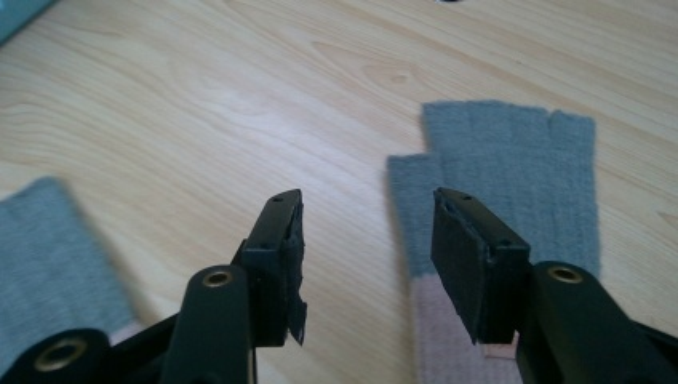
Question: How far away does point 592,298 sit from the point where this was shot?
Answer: Estimated at 6.0 centimeters.

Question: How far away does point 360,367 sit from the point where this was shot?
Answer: Estimated at 15.6 centimeters.

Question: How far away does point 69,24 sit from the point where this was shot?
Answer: Estimated at 23.8 centimeters.

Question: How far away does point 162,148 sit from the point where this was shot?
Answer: Estimated at 19.9 centimeters.

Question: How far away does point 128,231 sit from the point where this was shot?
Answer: Estimated at 18.1 centimeters.

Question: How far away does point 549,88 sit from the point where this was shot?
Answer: Estimated at 21.1 centimeters.

